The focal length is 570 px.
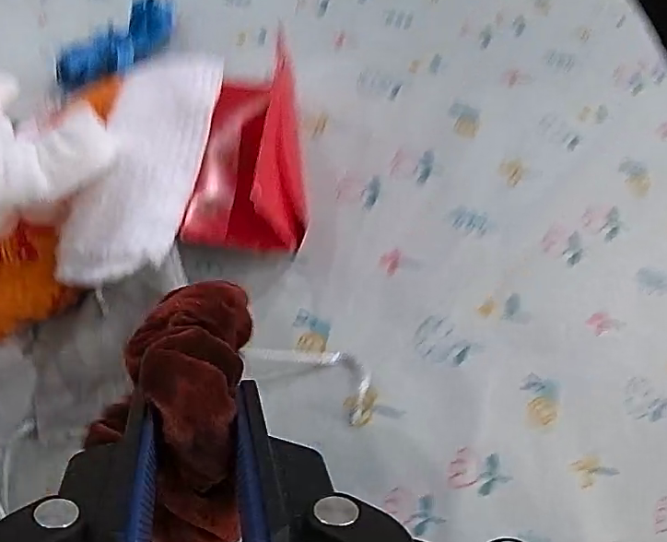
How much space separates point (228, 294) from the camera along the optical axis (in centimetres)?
14.0

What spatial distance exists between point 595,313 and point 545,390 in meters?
0.044

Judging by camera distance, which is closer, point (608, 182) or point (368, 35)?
point (608, 182)

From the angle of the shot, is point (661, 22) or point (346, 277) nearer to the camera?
point (346, 277)

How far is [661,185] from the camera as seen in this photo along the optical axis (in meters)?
0.268

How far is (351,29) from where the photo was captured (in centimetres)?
30.8

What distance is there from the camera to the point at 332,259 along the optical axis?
24.1 cm

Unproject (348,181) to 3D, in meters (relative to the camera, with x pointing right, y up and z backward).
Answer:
(0.008, 0.041, -0.260)

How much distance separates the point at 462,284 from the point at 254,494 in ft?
0.557

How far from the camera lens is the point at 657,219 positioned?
25.8cm

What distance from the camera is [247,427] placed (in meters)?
0.104

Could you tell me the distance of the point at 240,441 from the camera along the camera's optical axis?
100 millimetres

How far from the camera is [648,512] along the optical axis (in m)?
0.197

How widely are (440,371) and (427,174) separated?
0.093 m

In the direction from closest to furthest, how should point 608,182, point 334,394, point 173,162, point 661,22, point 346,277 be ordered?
point 173,162 < point 334,394 < point 346,277 < point 608,182 < point 661,22

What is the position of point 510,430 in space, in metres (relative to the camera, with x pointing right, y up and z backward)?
(0.072, -0.061, -0.211)

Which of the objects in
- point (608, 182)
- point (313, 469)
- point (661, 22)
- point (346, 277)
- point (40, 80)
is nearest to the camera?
point (313, 469)

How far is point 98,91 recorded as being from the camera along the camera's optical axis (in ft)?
0.779

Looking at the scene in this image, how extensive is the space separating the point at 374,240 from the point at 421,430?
83 mm

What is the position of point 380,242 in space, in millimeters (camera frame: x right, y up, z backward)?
(20, 12, -246)

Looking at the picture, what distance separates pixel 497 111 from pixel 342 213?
10.5cm

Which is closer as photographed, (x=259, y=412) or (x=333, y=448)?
(x=259, y=412)

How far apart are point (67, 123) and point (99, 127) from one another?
1.2 centimetres
